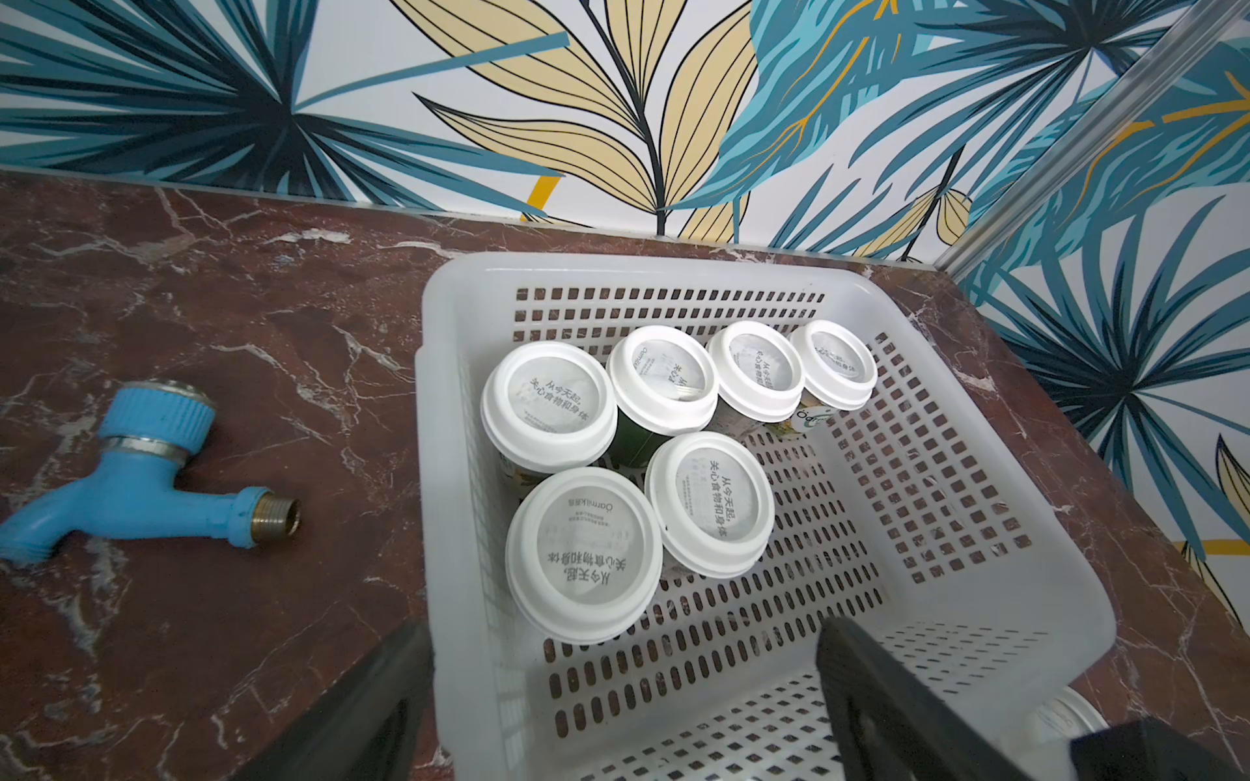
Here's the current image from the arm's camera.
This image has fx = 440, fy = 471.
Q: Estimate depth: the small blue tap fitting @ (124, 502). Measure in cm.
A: 20.1 centimetres
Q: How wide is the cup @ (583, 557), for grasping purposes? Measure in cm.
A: 6.8 centimetres
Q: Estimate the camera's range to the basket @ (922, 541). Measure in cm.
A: 32.3 centimetres
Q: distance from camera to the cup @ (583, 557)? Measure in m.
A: 0.197 metres
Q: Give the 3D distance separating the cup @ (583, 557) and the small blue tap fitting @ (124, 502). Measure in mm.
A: 213 millimetres
